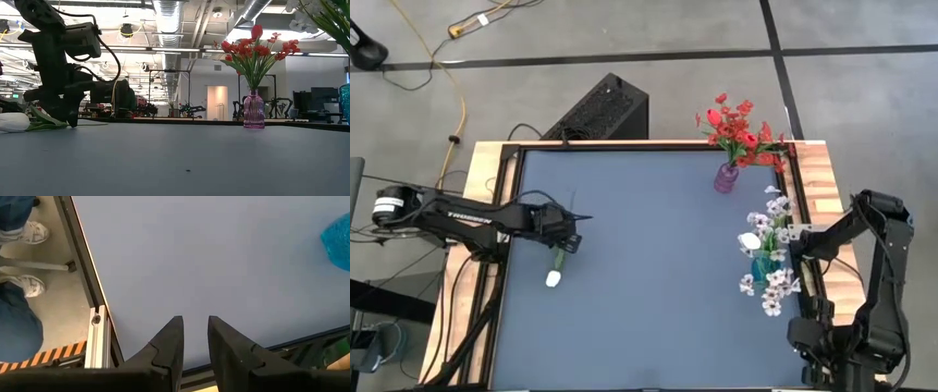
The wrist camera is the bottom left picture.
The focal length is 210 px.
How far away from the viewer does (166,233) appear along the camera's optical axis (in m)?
0.247

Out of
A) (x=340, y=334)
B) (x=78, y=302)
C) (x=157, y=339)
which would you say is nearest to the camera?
(x=157, y=339)

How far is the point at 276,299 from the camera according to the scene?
248 millimetres

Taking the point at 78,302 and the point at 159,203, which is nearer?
the point at 159,203

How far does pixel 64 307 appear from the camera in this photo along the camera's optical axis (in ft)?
3.614

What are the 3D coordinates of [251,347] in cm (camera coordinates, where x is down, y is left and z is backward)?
(1.8, -2.6, -7.1)

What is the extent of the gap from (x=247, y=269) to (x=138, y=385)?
0.235 metres

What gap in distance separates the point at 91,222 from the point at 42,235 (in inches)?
37.72

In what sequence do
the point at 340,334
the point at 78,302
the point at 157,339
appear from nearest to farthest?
the point at 157,339
the point at 340,334
the point at 78,302

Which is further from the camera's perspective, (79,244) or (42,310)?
(42,310)

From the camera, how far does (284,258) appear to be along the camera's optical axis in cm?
24.3

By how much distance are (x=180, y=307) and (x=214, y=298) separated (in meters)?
0.043

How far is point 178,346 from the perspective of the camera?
0.073 m

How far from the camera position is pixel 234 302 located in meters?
0.251

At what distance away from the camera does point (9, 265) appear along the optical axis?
3.070 feet

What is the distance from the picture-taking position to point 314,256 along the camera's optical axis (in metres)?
0.241

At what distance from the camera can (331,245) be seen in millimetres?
231

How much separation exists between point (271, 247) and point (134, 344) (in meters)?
0.200

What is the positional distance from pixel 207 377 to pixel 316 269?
0.180 m

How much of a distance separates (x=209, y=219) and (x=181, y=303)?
10.4 centimetres

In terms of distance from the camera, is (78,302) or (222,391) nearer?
(222,391)

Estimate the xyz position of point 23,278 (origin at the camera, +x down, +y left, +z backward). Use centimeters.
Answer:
(-7.4, 72.2, -100.6)

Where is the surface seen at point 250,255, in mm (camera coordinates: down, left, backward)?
(-45, -88, -245)
